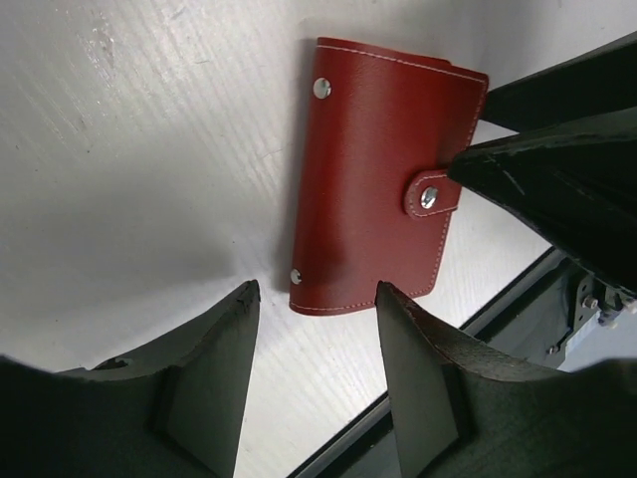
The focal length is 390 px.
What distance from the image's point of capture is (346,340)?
0.677 feet

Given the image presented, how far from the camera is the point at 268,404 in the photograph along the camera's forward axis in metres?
0.193

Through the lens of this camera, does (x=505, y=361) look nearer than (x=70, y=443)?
No

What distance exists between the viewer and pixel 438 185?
0.546ft

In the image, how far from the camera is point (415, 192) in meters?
0.160

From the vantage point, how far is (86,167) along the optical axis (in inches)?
4.44

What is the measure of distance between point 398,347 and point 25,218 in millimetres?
111

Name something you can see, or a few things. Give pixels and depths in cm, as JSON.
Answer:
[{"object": "strap", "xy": [433, 194], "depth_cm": 16.6}]

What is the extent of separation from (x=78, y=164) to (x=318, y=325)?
12.2 centimetres

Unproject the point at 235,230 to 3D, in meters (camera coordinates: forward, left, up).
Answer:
(0.147, 0.032, 0.006)

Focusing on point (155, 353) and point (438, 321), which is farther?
point (438, 321)

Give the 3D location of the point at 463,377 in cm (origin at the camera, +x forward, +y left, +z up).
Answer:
(6.2, -2.3, -2.1)

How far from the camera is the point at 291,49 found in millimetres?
132

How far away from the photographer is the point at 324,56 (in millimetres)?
129

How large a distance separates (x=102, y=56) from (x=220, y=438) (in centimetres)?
10.4

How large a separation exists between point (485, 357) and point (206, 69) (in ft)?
0.364

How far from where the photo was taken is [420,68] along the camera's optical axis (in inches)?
5.50

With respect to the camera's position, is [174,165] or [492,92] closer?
[174,165]
